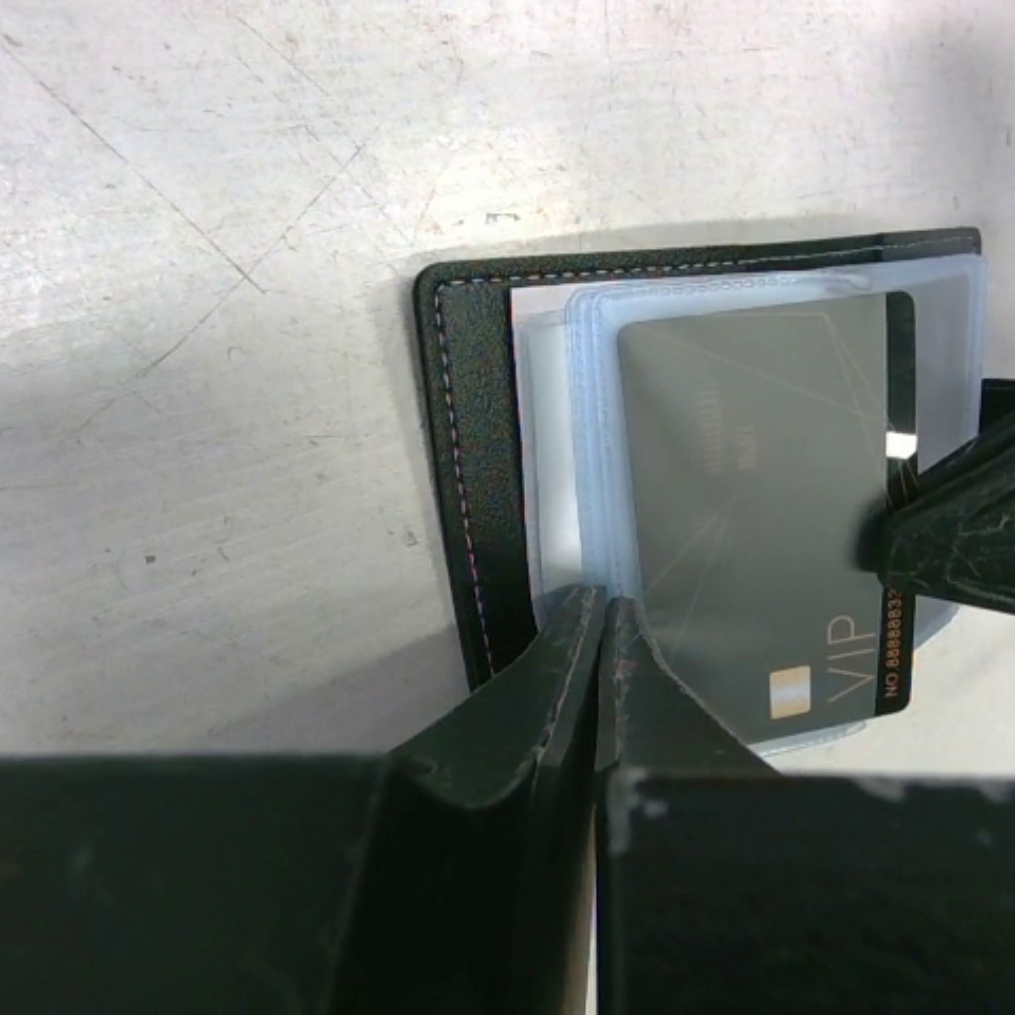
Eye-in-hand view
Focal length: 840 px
(1) From end to end, how long is the dark grey credit card, in centimeters? A rough figure will do. Write numbers in words.
Solution: eight centimetres
(2) Checking: how far is the card holder at x=459, y=297 from the dark grey credit card at x=766, y=413, in centimeters? A rough figure will do. Write numbers in words.
Solution: five centimetres
